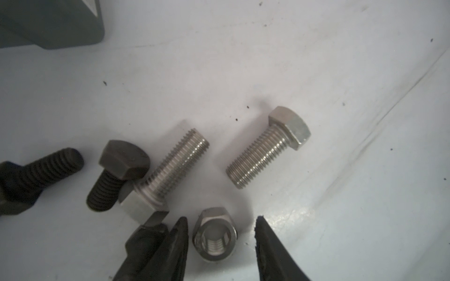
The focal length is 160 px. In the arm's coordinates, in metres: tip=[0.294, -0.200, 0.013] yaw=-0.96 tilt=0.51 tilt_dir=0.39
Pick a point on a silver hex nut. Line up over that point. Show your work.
Silver hex nut: at (214, 235)
Going straight down, the gripper lands at: (221, 227)
Gap right in the picture ≈ -0.003 m
Gap up in the picture ≈ -0.004 m
Picture right, in the arm's axes = (cos(yaw), sin(yaw)) = (cos(-0.96), sin(-0.96)) = (0.574, -0.819)
Picture up, in the arm's axes = (-sin(yaw), cos(yaw)) = (0.819, 0.574)
Move = gap right × picture right + gap up × picture up = -0.003 × (0.574, -0.819) + (-0.004) × (0.819, 0.574) = (-0.005, 0.000) m
Target = tip + move = (0.294, -0.200) + (-0.005, 0.000) = (0.289, -0.200) m
Length of the move = √((-0.005)² + 0.000²) = 0.005 m
Lined up before moving (within 0.02 m)? 0.005 < 0.02, so yes
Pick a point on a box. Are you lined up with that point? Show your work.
Box: at (49, 24)
Going straight down, the gripper lands at: (221, 227)
Gap right in the picture ≈ -0.077 m
Gap up in the picture ≈ 0.097 m
Picture right, in the arm's axes = (cos(yaw), sin(yaw)) = (cos(-0.96), sin(-0.96)) = (0.574, -0.819)
Picture up, in the arm's axes = (-sin(yaw), cos(yaw)) = (0.819, 0.574)
Move = gap right × picture right + gap up × picture up = -0.077 × (0.574, -0.819) + 0.097 × (0.819, 0.574) = (0.035, 0.119) m
Target = tip + move = (0.294, -0.200) + (0.035, 0.119) = (0.329, -0.081) m
Length of the move = √(0.035² + 0.119²) = 0.124 m
Lined up (within 0.02 m)? 0.124 ≥ 0.02, so no
